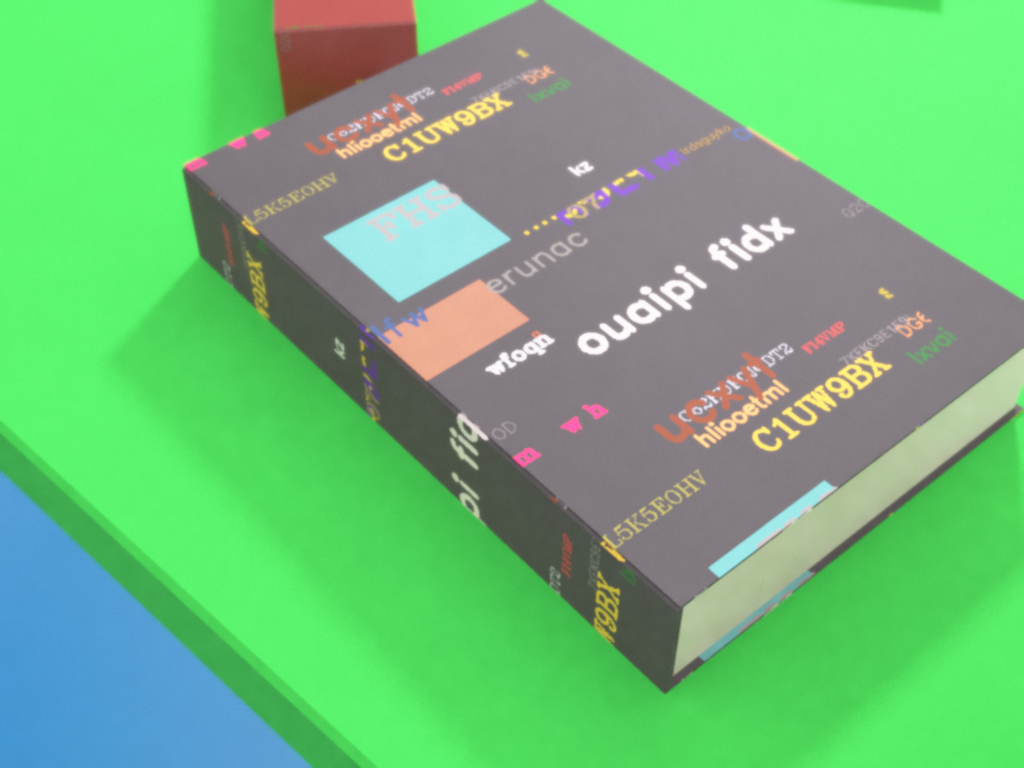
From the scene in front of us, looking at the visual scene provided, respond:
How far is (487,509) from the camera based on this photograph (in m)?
0.365

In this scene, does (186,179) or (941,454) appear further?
(186,179)

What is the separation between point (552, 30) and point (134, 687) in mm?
817

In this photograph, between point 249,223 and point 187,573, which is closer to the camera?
point 187,573

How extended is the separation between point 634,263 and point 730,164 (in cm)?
5.3

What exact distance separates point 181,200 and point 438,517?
6.10 inches

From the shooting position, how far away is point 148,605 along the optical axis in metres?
0.382

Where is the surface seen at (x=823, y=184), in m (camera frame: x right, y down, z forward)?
(0.089, -0.057, 0.412)

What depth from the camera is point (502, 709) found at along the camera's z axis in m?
0.334

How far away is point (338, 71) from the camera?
0.471 metres

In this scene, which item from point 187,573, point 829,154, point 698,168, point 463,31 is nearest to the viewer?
point 187,573

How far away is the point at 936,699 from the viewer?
336 mm

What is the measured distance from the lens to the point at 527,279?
0.384 m

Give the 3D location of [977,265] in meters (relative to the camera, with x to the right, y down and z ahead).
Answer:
(0.142, -0.036, 0.440)

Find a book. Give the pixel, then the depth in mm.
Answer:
[613, 322], 373 mm

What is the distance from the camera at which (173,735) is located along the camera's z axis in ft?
3.627

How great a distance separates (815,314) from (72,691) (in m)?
0.906

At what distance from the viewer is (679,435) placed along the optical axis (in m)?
0.346
